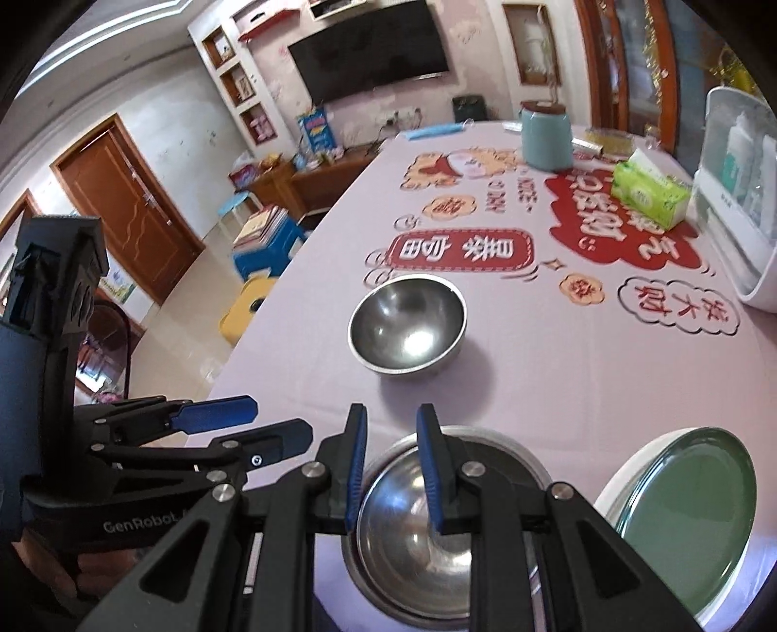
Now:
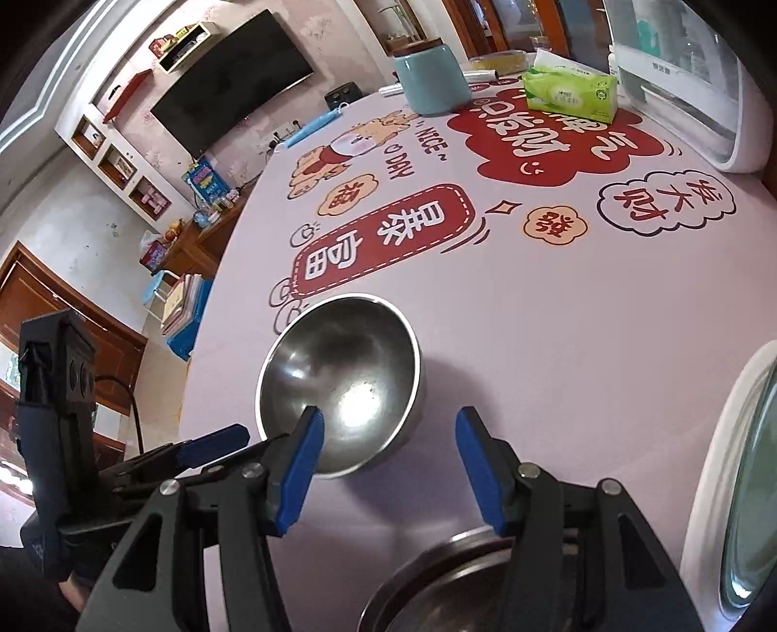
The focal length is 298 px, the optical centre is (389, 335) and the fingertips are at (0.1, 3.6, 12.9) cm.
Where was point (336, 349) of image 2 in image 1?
[416, 306]
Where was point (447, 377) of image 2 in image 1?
[473, 352]
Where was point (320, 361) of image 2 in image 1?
[402, 309]
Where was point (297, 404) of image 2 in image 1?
[377, 330]
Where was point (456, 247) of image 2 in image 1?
[511, 278]
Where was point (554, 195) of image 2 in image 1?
[593, 269]
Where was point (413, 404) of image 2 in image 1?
[445, 355]
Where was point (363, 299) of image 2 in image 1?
[443, 285]
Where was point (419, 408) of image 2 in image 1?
[448, 361]
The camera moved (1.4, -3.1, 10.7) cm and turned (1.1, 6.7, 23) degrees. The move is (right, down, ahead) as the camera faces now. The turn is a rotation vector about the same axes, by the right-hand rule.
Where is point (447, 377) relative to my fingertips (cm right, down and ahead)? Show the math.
Match in image 1: (473, 352)
Lens distortion: small
With the camera's turn undone = (473, 352) rotated by (-1.1, -6.7, -23) degrees = (438, 331)
Disparity in y = 331 − 377 = -46 px
Pixels from centre = 331 − 335 = -4 px
Depth = (focal length × move down − pixels from centre × move ahead) / disparity = (298 × (-3.1) − (-4) × 10.7) / (-46) = (-923.8 − (-42.8)) / (-46) = -881 / (-46) = 19.2 cm
Right of the camera = (x − centre x) × depth / focal length = (447 − 389) × 19.2 / 298 = 3.7 cm
Down from the camera = (y − centre y) × depth / focal length = (377 − 335) × 19.2 / 298 = 2.7 cm
From the fingertips = (right, down, depth) − fingertips = (3.7, 2.7, 19.2) − (0.1, 3.6, 12.9) = (3.6, -0.9, 6.3) cm
If I closed now, would that point be between the fingertips? no
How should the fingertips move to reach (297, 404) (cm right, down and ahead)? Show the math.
Match in image 1: (377, 330)
Lens distortion: small
With the camera's turn undone = (377, 330) rotated by (-1.1, -6.7, -23) degrees = (343, 348)
Disparity in y = 348 − 404 = -56 px
Pixels from centre = 348 − 335 = 13 px
Depth = (focal length × move down − pixels from centre × move ahead) / disparity = (298 × (-3.1) − 13 × 10.7) / (-56) = (-923.8 − 139.1) / (-56) = -1062.9 / (-56) = 19.0 cm
Right of the camera ≈ -6.2 cm
Down from the camera ≈ 4.6 cm
From the fingertips = (right, down, depth) − fingertips = (-6.2, 4.6, 19.0) − (0.1, 3.6, 12.9) = (-6.3, 1.0, 6.1) cm
If I closed now, would that point be between the fingertips? no
